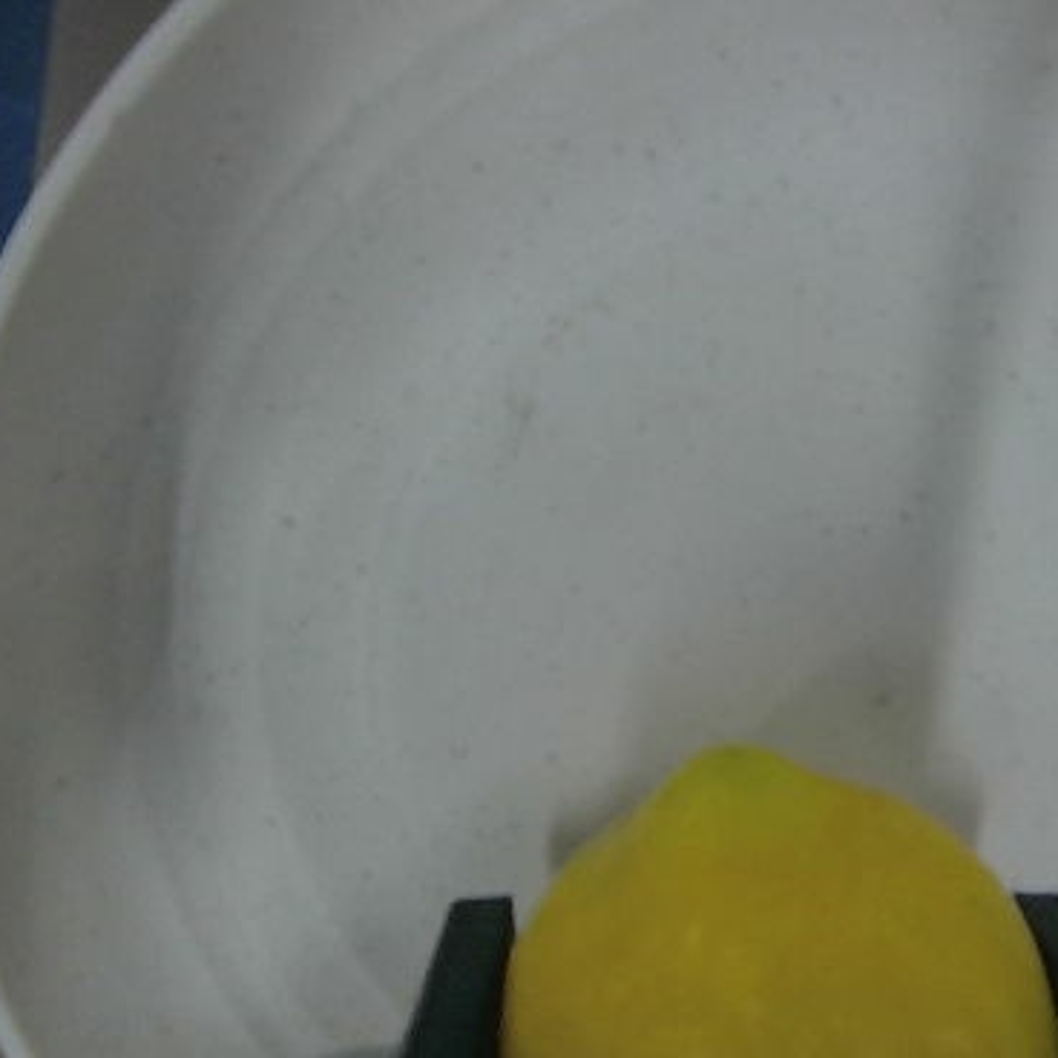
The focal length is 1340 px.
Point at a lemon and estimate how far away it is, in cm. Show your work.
Pixel: (774, 973)
Edge pixels: (513, 960), (1039, 960)
Size in the image = 1039 - 513 = 526 px
True size ≈ 5.2 cm
Distance from the camera = focal length × true size / size in the image = 1340 × 5.2 / 526 = 13.2 cm
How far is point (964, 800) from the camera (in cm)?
15.9
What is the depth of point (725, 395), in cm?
14.8
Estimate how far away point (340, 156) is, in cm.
13.4
